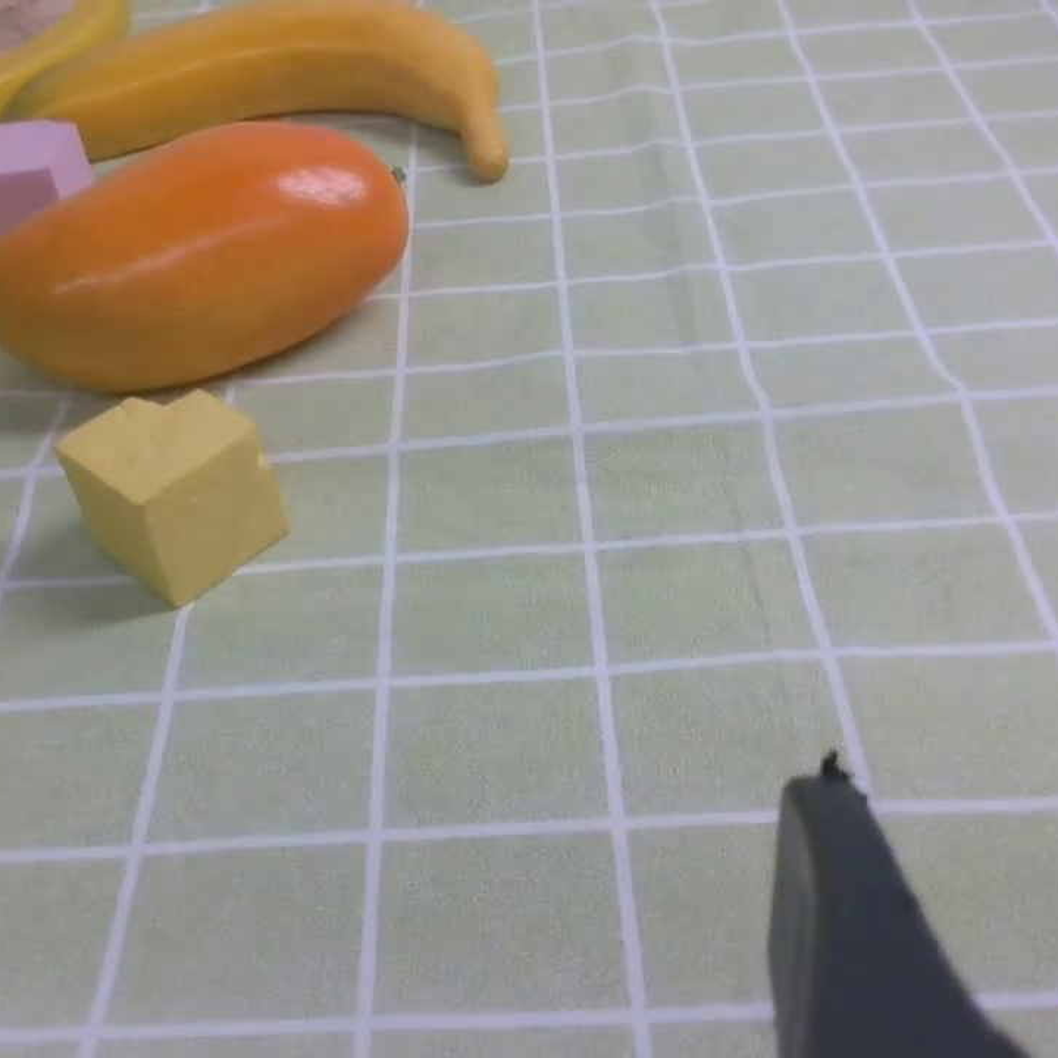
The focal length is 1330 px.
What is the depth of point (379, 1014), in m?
0.241
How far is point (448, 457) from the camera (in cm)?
35.2
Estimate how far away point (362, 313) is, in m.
0.405
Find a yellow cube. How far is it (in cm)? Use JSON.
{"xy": [168, 468], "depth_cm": 30.8}
